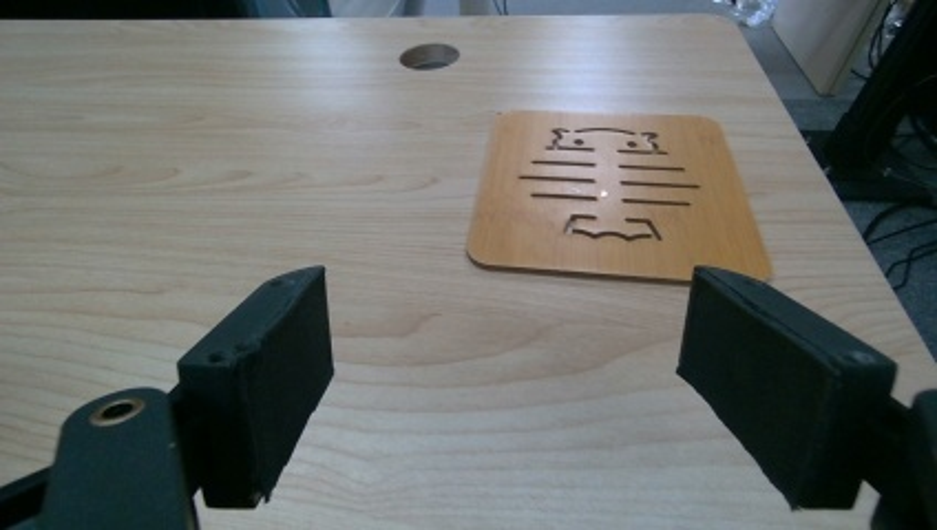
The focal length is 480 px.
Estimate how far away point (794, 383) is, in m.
0.066
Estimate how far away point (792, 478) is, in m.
0.067
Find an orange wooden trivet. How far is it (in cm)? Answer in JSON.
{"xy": [613, 197], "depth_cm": 25.4}
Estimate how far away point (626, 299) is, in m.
0.213
